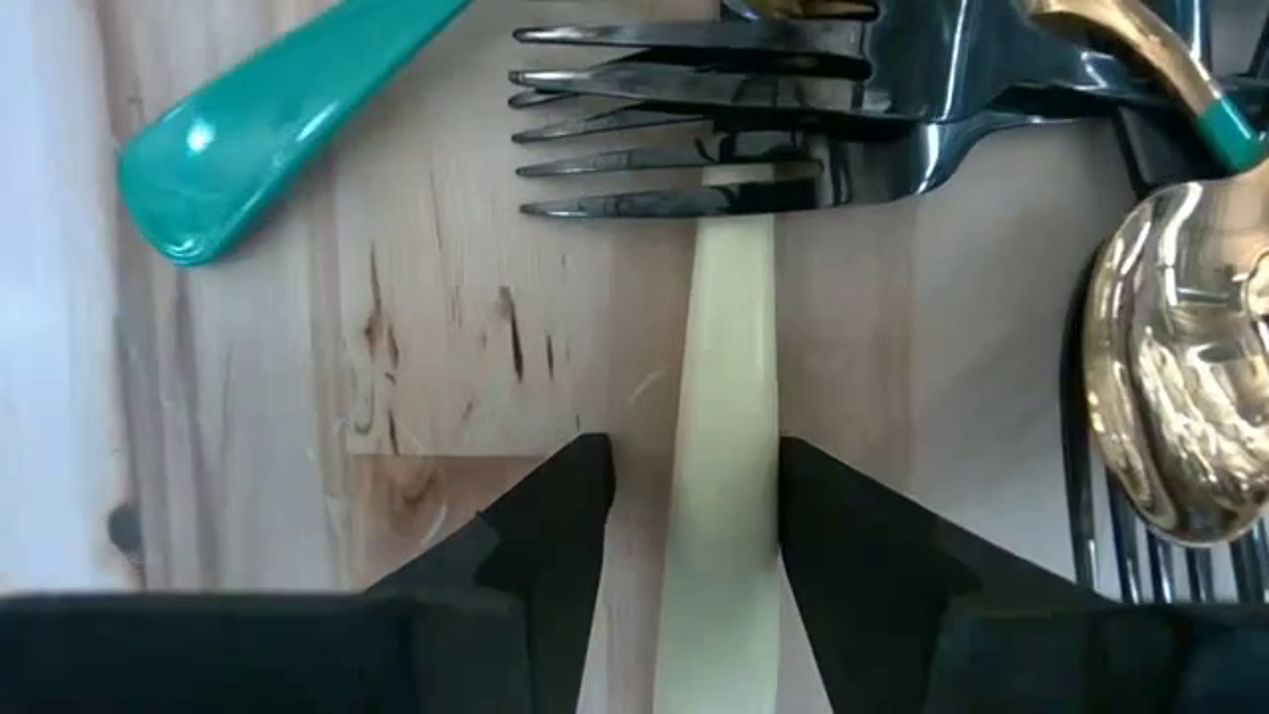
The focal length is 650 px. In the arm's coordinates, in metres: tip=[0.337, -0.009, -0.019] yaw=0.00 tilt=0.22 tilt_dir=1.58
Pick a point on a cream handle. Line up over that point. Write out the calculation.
Cream handle: at (724, 397)
Spot straight below the gripper: (693, 465)
Error right in the image: about 0.003 m
Error up in the image: about 0.015 m
Image right, in the arm's axes = (cos(yaw), sin(yaw)) = (cos(0.00), sin(0.00)) = (1.000, 0.000)
Image up, in the arm's axes = (-sin(yaw), cos(yaw)) = (0.000, 1.000)
Move = error right * image right + error up * image up = 0.003 * (1.000, 0.000) + 0.015 * (0.000, 1.000) = (0.003, 0.015) m
New position = tip + move = (0.337, -0.009) + (0.003, 0.015) = (0.340, 0.006) m
Distance to move = sqrt(0.003^2 + 0.015^2) = 0.015 m
Lined up before the move (within 0.02 m)? 0.015 < 0.02, so yes
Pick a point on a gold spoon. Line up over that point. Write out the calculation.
Gold spoon: at (1172, 377)
Spot straight below the gripper: (693, 465)
Error right in the image: about 0.062 m
Error up in the image: about 0.019 m
Image right, in the arm's axes = (cos(yaw), sin(yaw)) = (cos(0.00), sin(0.00)) = (1.000, 0.000)
Image up, in the arm's axes = (-sin(yaw), cos(yaw)) = (0.000, 1.000)
Move = error right * image right + error up * image up = 0.062 * (1.000, 0.000) + 0.019 * (0.000, 1.000) = (0.062, 0.019) m
New position = tip + move = (0.337, -0.009) + (0.062, 0.019) = (0.399, 0.010) m
Distance to move = sqrt(0.062^2 + 0.019^2) = 0.065 m
Lined up before the move (within 0.02 m)? 0.065 >= 0.02, so no
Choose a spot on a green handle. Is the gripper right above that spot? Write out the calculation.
Green handle: at (258, 129)
Spot straight below the gripper: (693, 465)
Error right in the image: about -0.062 m
Error up in the image: about 0.052 m
Image right, in the arm's axes = (cos(yaw), sin(yaw)) = (cos(0.00), sin(0.00)) = (1.000, 0.000)
Image up, in the arm's axes = (-sin(yaw), cos(yaw)) = (0.000, 1.000)
Move = error right * image right + error up * image up = -0.062 * (1.000, 0.000) + 0.052 * (0.000, 1.000) = (-0.062, 0.052) m
New position = tip + move = (0.337, -0.009) + (-0.062, 0.052) = (0.275, 0.043) m
Distance to move = sqrt((-0.062)^2 + 0.052^2) = 0.081 m
Lined up (within 0.02 m)? 0.081 >= 0.02, so no
